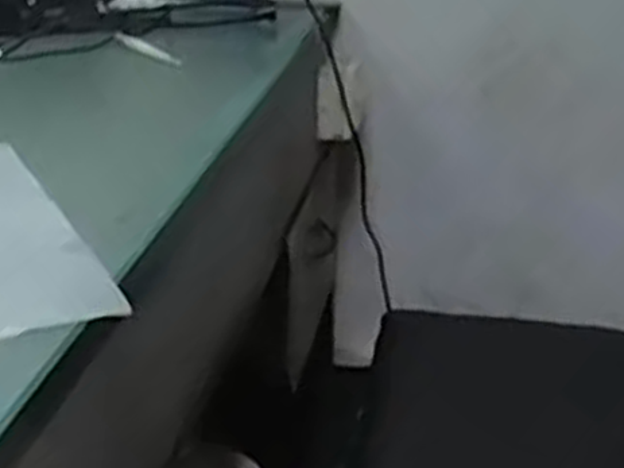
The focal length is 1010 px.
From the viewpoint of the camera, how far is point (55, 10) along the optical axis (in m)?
1.131

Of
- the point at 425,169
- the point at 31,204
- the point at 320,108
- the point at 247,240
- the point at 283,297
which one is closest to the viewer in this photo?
the point at 31,204

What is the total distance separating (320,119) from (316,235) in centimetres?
13.5

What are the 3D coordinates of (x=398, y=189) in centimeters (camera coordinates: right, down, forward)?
(11.6, -6.0, 135.5)

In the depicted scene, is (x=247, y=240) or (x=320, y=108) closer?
(x=247, y=240)

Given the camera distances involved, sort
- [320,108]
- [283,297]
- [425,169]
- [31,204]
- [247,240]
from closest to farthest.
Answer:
[31,204], [247,240], [283,297], [320,108], [425,169]

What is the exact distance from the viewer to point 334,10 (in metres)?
1.180

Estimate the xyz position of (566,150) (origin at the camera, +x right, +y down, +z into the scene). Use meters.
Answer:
(0.305, -0.100, 1.195)

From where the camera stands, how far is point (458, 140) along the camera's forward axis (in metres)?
1.271

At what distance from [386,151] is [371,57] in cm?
14.1

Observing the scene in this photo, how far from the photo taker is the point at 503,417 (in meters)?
1.191

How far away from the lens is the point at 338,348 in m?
1.332

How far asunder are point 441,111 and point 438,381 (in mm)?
330

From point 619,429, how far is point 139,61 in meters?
0.687

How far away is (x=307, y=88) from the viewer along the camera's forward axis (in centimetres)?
110.9

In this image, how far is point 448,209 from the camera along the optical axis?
53.10 inches

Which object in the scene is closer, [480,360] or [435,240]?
[480,360]

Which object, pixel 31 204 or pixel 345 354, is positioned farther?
pixel 345 354

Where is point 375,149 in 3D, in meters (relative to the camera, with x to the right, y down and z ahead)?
(0.084, -0.112, 1.333)

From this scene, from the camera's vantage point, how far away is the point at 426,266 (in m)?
1.413

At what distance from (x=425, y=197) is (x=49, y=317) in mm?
901

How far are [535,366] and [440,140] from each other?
31.0cm

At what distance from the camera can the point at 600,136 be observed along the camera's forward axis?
1.144 m
